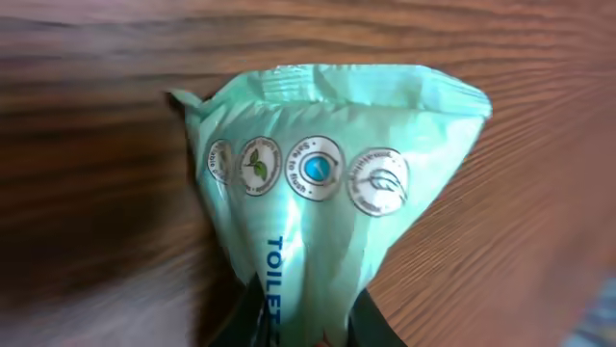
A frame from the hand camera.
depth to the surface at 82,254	8.7 centimetres
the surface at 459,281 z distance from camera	22.4 centimetres
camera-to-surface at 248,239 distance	8.0 centimetres
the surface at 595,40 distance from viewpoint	30.7 centimetres
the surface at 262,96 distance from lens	9.1 centimetres
